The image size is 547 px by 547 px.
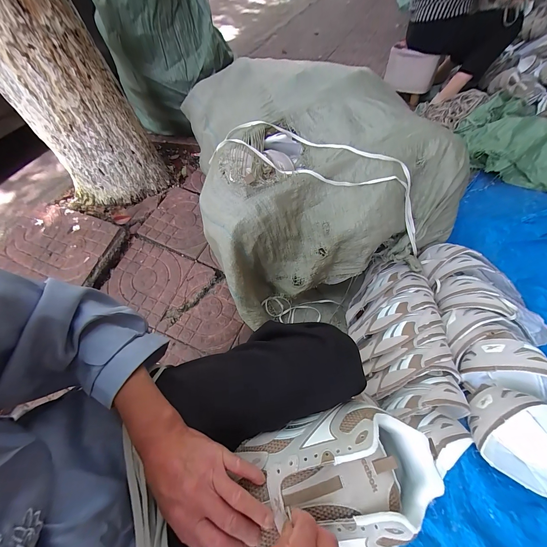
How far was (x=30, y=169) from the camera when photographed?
1608mm

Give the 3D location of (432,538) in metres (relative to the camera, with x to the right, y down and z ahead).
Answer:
(0.314, 0.524, 0.489)

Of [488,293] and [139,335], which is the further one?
[488,293]

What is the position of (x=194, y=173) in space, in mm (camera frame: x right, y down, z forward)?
(-339, -432, 1067)

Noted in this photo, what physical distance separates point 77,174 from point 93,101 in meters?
0.267

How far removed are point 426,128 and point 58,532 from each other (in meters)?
0.825

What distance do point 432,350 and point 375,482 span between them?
381 mm

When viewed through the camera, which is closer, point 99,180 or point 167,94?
point 99,180

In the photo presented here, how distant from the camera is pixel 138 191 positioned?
0.968m

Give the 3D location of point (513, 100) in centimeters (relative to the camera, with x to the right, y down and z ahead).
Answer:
(113.0, -81.5, 116.6)

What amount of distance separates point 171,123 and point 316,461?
138.8 centimetres

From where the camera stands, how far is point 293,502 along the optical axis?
0.834ft

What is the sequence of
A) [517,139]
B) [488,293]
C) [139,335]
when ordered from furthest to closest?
[517,139], [488,293], [139,335]

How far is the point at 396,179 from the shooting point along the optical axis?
0.531 meters

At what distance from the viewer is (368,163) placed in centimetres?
54.9

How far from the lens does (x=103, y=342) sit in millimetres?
294

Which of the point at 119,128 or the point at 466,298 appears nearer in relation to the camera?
the point at 466,298

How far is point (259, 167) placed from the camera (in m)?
0.565

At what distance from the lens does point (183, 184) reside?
1.018 meters

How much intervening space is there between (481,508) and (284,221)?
2.411 ft

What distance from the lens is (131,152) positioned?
2.888 feet

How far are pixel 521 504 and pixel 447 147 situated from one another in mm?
764

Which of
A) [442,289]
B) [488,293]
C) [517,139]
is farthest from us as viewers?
[517,139]
